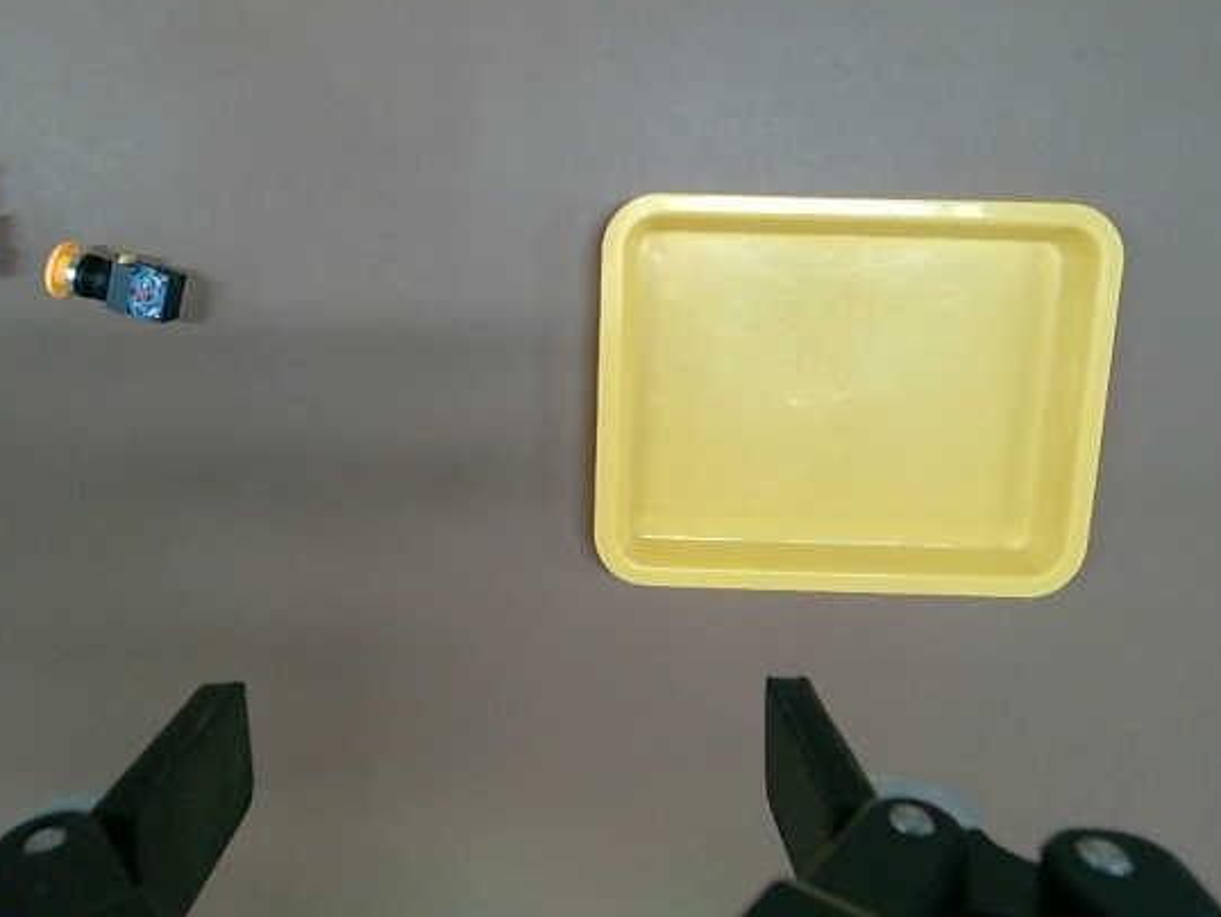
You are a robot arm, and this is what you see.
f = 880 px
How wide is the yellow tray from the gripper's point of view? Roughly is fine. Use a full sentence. The true width of the yellow tray is 34 centimeters.
